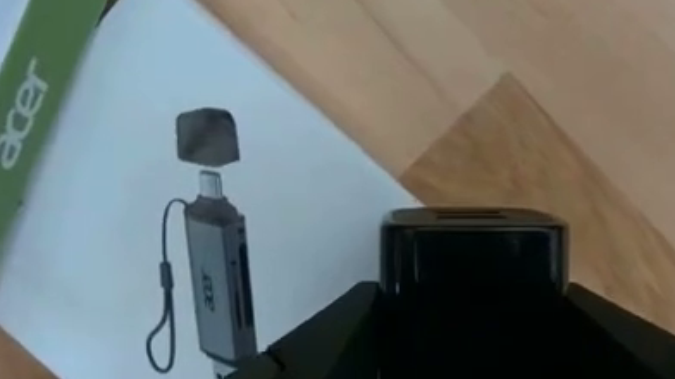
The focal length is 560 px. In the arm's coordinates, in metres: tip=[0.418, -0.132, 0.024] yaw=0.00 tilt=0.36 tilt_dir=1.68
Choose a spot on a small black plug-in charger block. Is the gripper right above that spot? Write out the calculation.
Small black plug-in charger block: pixel (472, 276)
Spot straight below the gripper: (472, 309)
Offset right in the image ≈ -0.001 m
Offset up in the image ≈ 0.009 m
Image right, in the arm's axes = (cos(yaw), sin(yaw)) = (cos(0.00), sin(0.00)) = (1.000, 0.000)
Image up, in the arm's axes = (-sin(yaw), cos(yaw)) = (0.000, 1.000)
Move = offset right × image right + offset up × image up = -0.001 × (1.000, 0.000) + 0.009 × (0.000, 1.000) = (-0.001, 0.009) m
Target = tip + move = (0.418, -0.132) + (-0.001, 0.009) = (0.417, -0.123) m
Distance to move = √((-0.001)² + 0.009²) = 0.009 m
Lined up (within 0.02 m)? 0.009 < 0.02, so yes
